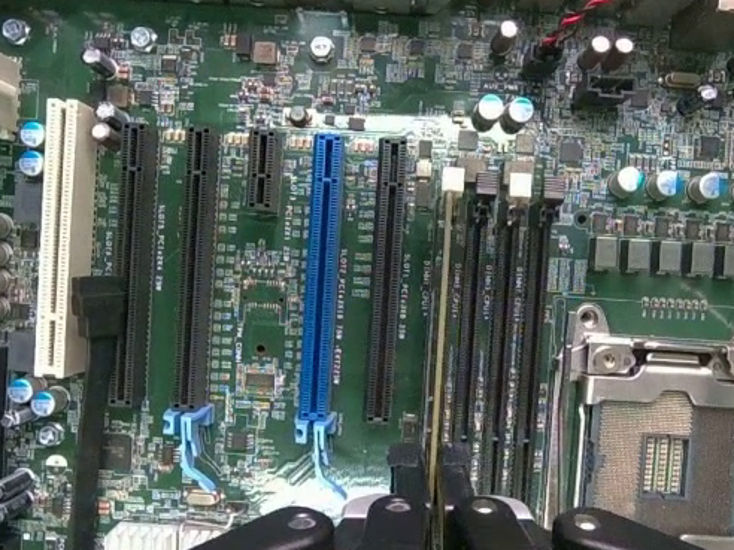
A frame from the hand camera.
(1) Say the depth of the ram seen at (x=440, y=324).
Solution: Somewhere near 7.4 inches.
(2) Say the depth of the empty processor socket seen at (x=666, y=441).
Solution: Somewhere near 7.4 inches.
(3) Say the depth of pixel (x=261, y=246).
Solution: Somewhere near 7.7 inches.
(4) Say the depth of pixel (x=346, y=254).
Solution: Somewhere near 7.7 inches.
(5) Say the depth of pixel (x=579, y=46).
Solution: Somewhere near 7.5 inches.
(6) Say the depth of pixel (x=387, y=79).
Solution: Somewhere near 7.6 inches.
